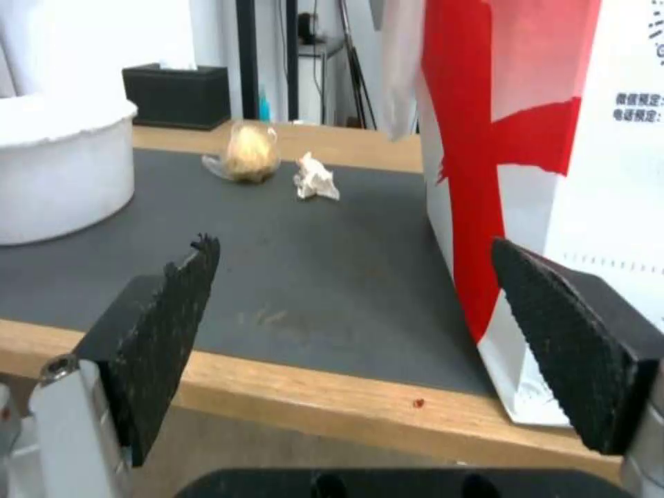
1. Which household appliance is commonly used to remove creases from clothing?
An iron
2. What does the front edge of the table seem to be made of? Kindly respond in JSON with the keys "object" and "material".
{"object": "front edge of the table", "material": "wood"}
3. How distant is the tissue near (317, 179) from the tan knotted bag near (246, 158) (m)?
~0.117 m
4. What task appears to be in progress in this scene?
The gripper appears to be about to clear or sort items on a table.
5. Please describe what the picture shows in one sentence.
An open two-jawed gripper faces a wooden-edged table with a dark grey surface, on which there are a white round container, a black tissue box, a small clear bag with pale yellow contents, a crumpled white piece and a large red and white bag.
